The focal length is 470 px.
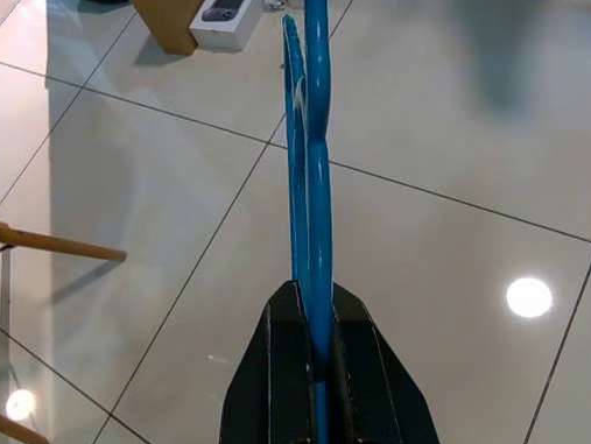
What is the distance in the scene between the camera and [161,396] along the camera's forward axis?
2.716 feet

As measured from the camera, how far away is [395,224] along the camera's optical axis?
857 mm

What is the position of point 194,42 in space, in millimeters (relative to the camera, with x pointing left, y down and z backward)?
(257, -451, -1194)

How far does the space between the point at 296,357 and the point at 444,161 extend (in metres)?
0.86

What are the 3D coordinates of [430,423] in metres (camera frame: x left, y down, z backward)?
(-0.020, 0.030, -0.071)

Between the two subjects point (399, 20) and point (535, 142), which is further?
point (399, 20)

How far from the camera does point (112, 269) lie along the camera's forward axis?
982 mm

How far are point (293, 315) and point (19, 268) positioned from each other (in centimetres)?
115.7

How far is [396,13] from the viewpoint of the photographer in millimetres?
1076

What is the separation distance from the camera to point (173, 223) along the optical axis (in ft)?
3.25

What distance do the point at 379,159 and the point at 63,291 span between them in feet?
2.33

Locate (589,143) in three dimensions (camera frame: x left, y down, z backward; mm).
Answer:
(-497, -132, -843)

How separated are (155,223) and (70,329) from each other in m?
0.28

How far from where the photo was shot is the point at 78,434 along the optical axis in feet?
2.76

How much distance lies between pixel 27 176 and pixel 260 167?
638 millimetres

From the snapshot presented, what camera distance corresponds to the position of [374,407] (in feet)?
0.23

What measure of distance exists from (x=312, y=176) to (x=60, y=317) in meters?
1.02

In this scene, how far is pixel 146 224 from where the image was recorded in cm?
101.1

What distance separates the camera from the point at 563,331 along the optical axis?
72.0 cm

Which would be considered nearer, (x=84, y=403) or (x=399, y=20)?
(x=84, y=403)
